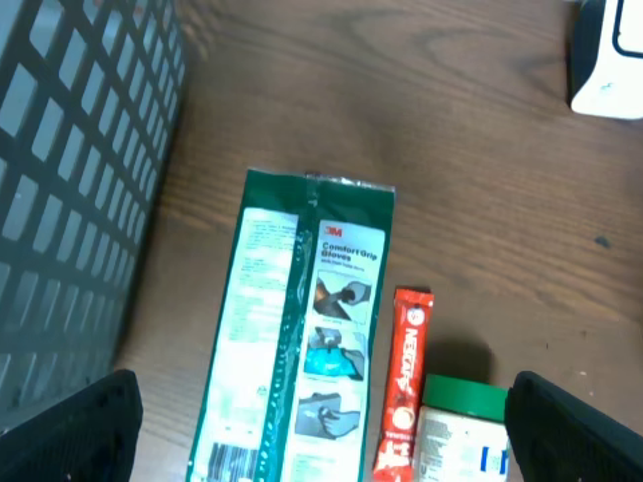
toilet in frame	no
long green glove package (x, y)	(296, 334)
